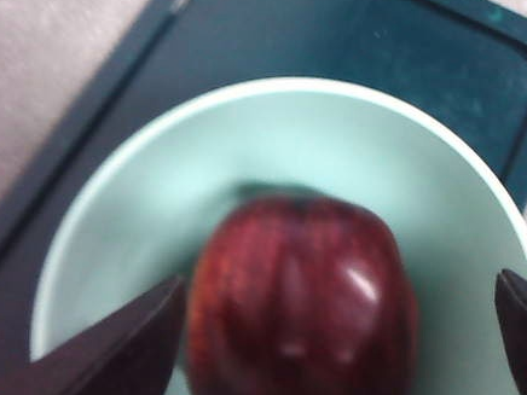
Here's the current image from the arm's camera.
To point right at the apple, I need to shift 11mm left and 12mm down.
